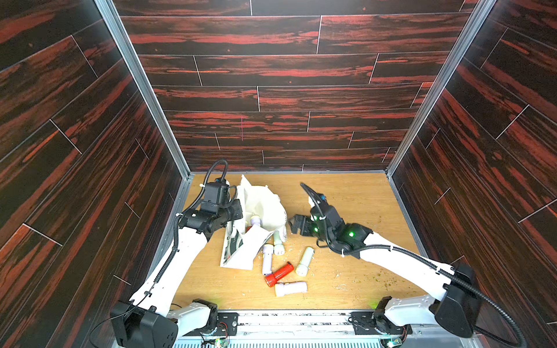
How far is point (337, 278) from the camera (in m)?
0.857
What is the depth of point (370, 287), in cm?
84.0
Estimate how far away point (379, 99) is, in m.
0.913
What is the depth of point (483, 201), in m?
0.683
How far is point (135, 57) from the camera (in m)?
0.788
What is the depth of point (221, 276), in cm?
85.7
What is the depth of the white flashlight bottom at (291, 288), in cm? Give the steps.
Actual span ~ 12.3 cm
Edge pixels: (275, 290), (307, 287)
Span in pixels = sqrt((307 - 275)**2 + (290 - 287)**2) = 32 px
Focal length ~ 210 px
Distance from the camera = focal length * actual span / span in pixels = 210 * 12.3 / 32 = 80.7 cm
